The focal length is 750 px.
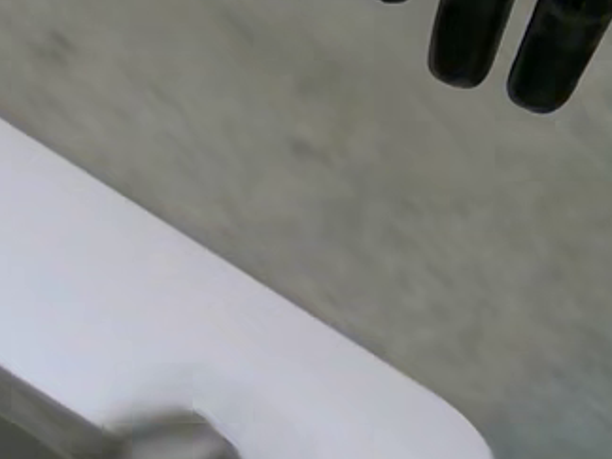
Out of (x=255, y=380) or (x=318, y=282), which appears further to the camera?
(x=318, y=282)

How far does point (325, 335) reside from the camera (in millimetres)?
570

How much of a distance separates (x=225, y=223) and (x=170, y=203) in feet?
0.153

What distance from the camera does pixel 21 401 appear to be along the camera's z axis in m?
0.312

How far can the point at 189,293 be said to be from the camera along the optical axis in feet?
1.646

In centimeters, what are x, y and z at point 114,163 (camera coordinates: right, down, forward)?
(-15.2, -5.2, 58.3)

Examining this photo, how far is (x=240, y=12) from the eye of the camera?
21.45 inches

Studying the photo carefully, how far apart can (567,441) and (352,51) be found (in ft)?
1.132

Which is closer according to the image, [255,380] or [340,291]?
[255,380]

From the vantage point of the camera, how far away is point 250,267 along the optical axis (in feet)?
1.938

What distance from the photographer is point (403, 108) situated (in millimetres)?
548

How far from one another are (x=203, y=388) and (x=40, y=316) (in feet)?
0.316

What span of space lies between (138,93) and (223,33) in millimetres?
80

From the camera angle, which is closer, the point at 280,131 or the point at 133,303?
the point at 133,303

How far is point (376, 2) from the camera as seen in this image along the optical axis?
0.533 meters

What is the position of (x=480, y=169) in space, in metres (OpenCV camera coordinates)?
(0.125, -0.043, 0.552)

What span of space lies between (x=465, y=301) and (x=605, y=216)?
4.56 inches

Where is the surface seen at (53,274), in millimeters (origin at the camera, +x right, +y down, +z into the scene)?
(-146, 26, 420)

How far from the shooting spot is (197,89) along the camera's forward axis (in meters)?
0.562

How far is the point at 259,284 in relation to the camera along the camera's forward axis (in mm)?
582

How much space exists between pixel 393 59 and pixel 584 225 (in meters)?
0.182
